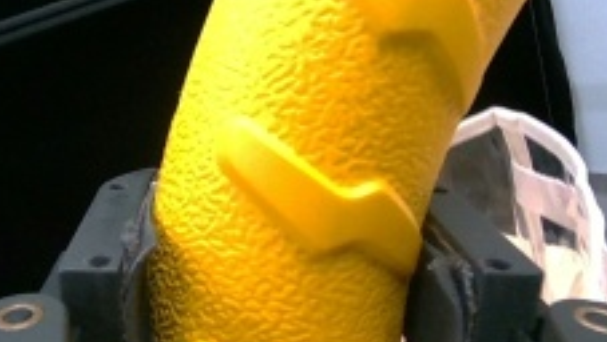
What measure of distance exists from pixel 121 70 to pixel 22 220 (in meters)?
0.369

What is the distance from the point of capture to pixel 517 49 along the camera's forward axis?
137.7cm

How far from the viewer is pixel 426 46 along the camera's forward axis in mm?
75

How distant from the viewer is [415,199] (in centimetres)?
8.3

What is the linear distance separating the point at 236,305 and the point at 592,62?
1848mm

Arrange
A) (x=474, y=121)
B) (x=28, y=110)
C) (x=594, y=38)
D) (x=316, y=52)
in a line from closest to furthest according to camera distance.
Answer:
(x=316, y=52), (x=474, y=121), (x=28, y=110), (x=594, y=38)

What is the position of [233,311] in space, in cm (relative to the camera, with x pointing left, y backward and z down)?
(1.0, -7.8, 1.9)

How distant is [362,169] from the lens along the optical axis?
0.077m

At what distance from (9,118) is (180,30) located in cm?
40.7

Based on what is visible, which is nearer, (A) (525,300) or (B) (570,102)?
(A) (525,300)

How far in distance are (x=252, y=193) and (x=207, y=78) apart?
0.017 metres

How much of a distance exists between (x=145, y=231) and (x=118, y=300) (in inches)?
0.53

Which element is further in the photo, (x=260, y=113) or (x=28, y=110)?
(x=28, y=110)

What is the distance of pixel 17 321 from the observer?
0.066m

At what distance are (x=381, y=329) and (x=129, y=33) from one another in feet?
3.929

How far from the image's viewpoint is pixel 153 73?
48.22 inches

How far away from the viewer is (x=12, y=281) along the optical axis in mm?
1103

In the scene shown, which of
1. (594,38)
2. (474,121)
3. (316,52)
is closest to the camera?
(316,52)

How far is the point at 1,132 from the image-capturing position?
105.5 centimetres

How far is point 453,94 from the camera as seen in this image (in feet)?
0.262

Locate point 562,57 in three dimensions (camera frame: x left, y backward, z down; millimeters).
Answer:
(-719, -1756, -319)

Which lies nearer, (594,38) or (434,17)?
(434,17)

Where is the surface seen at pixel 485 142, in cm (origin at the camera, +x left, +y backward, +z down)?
(-10.4, -35.7, -1.6)
